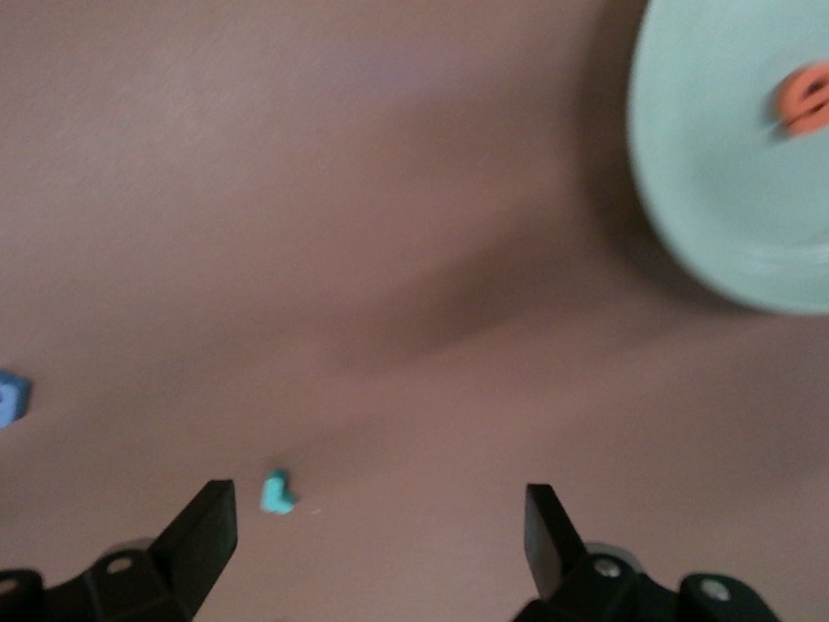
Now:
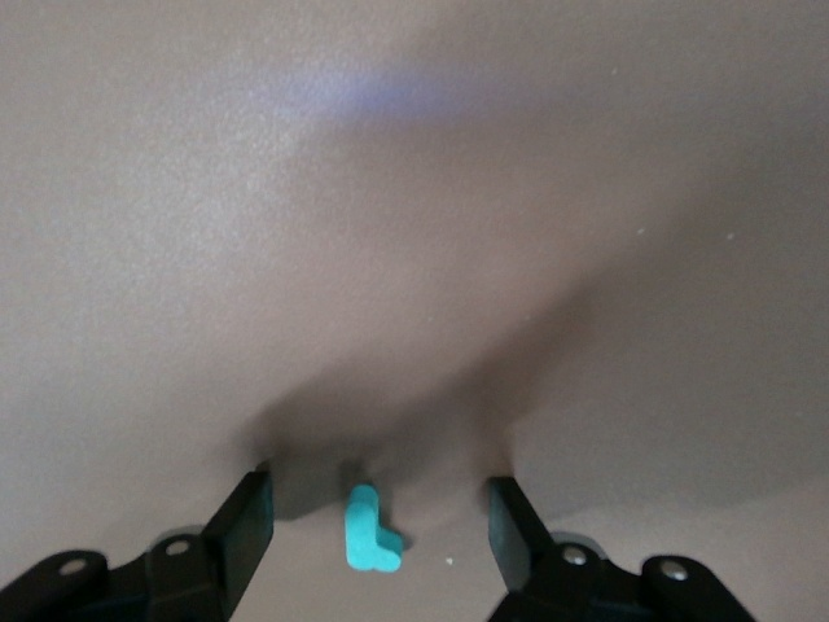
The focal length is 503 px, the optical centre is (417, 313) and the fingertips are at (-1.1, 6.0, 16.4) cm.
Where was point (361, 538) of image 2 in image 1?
[270, 495]
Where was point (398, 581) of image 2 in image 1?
[288, 519]
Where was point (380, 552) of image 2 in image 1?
[280, 503]
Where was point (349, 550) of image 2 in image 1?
[261, 501]
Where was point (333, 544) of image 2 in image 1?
[252, 497]
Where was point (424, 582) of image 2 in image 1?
[302, 521]
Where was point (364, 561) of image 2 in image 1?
[269, 507]
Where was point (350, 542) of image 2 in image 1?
[265, 497]
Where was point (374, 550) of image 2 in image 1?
[277, 501]
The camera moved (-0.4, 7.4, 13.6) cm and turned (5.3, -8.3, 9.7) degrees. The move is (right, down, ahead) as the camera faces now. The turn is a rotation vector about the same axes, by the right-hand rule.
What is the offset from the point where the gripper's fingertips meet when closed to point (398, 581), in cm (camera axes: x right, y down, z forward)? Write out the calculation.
Same point in image 1: (288, 519)
Lens distortion: small
Corrected for the turn = (288, 519) rotated by (-5.3, 8.3, -9.7) degrees = (400, 584)
Shift in y = 584 - 581 = 3 px, too small to triangulate
Estimated depth ≈ 16.1 cm
Right of the camera = (x - centre x) · depth / focal length = (398 - 417) · 16.1 / 503 = -0.6 cm
Down from the camera = (y - centre y) · depth / focal length = (581 - 313) · 16.1 / 503 = 8.6 cm
Offset = (right, down, depth) - fingertips = (-0.6, 8.6, 16.1) - (-1.1, 6.0, 16.4) = (0.5, 2.6, -0.3) cm
If I closed now, would that point be between the fingertips? no
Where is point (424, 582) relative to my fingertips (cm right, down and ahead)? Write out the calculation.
Same point in image 1: (302, 521)
Lens distortion: small
Corrected for the turn = (302, 521) rotated by (-5.3, 8.3, -9.7) degrees = (414, 584)
Shift in x = 414 - 424 = -10 px
Pixels from centre = 414 - 417 = -3 px
Depth = (focal length · move right - pixels from centre · move ahead) / shift = (503 · (-0.4) - (-3) · 13.6) / (-10) = (-201.2 - (-40.8)) / (-10) = -160.4 / (-10) = 16.0 cm
Right of the camera = (x - centre x) · depth / focal length = (424 - 417) · 16.0 / 503 = 0.2 cm
Down from the camera = (y - centre y) · depth / focal length = (582 - 313) · 16.0 / 503 = 8.6 cm
Offset = (right, down, depth) - fingertips = (0.2, 8.6, 16.0) - (-1.1, 6.0, 16.4) = (1.3, 2.6, -0.4) cm
If I closed now, would that point be between the fingertips? no
